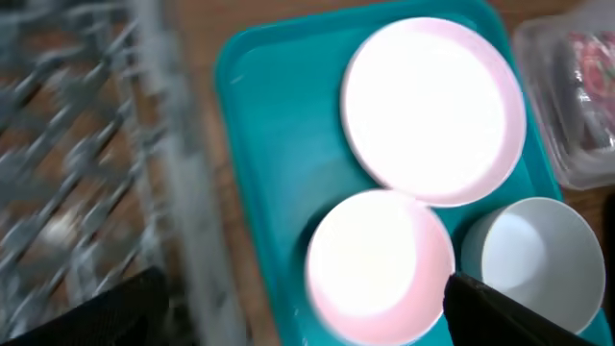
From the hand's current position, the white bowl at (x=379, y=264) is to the right.
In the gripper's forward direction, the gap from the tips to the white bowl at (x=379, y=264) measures 147mm.
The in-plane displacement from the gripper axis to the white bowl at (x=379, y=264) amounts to 64mm right and 126mm down.
